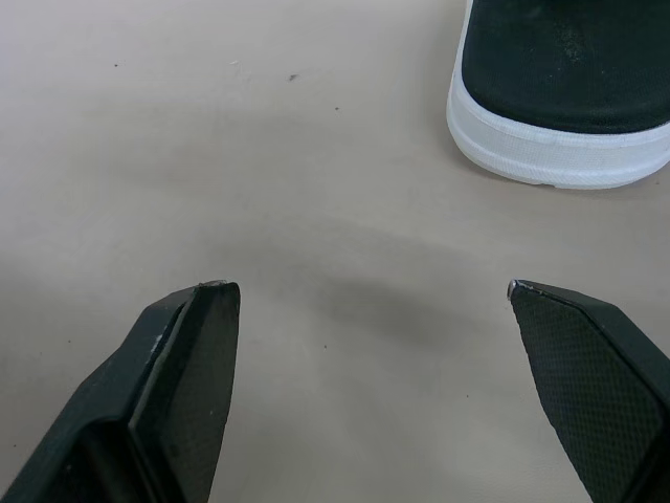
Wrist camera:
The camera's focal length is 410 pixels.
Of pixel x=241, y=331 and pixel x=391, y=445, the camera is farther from pixel x=241, y=331.
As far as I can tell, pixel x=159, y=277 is 14 centimeters from the camera.
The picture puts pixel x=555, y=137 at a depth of 13 centimeters.
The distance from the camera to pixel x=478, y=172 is 15 centimeters.
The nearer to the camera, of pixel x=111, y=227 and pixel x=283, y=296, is pixel x=283, y=296.
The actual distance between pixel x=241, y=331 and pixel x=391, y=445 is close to 5 centimeters.
